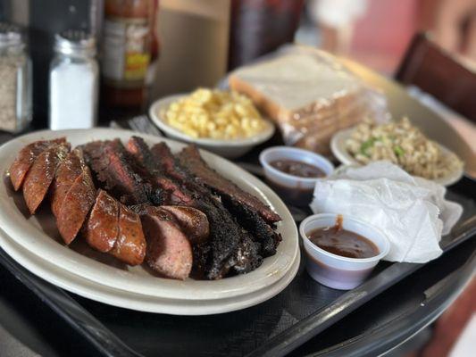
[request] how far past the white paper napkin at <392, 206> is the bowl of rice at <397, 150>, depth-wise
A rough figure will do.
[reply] Approx. 113 mm.
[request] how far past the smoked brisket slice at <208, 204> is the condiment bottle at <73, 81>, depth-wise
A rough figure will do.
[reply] Approx. 142 mm.
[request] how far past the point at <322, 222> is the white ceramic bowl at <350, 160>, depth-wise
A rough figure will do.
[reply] Approx. 119 mm.
